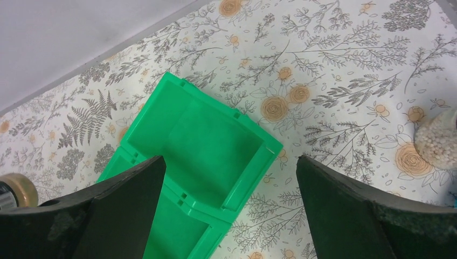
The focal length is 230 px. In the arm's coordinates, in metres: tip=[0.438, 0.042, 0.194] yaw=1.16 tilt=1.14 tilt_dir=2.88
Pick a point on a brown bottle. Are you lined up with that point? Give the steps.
Brown bottle: at (18, 190)
Where the gripper would land if it went straight down: (274, 175)
Gap right in the image ≈ -0.174 m
Gap up in the image ≈ -0.018 m
Image right, in the arm's axes = (cos(yaw), sin(yaw)) = (cos(1.16), sin(1.16)) = (0.399, 0.917)
Image up, in the arm's axes = (-sin(yaw), cos(yaw)) = (-0.917, 0.399)
Move = gap right × image right + gap up × image up = -0.174 × (0.399, 0.917) + (-0.018) × (-0.917, 0.399) = (-0.053, -0.167) m
Target = tip + move = (0.438, 0.042) + (-0.053, -0.167) = (0.385, -0.125) m
Distance to move = √((-0.053)² + (-0.167)²) = 0.175 m
Lined up (within 0.02 m)? 0.175 ≥ 0.02, so no
